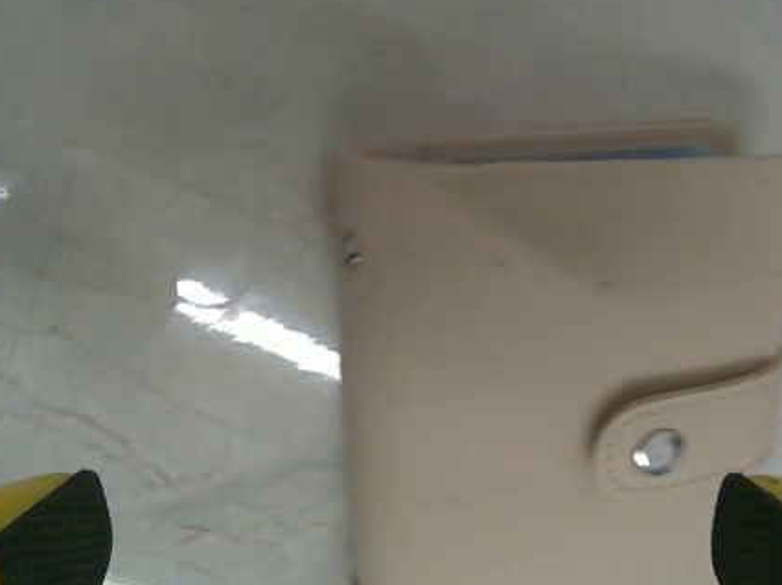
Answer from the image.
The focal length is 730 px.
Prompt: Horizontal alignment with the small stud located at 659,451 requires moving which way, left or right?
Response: Right

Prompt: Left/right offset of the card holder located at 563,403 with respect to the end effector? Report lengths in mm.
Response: Right by 27 millimeters

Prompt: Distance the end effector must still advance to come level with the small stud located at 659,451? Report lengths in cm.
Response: 3.2 centimeters

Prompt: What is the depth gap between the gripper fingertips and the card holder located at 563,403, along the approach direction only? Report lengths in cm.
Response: 3.2 centimeters

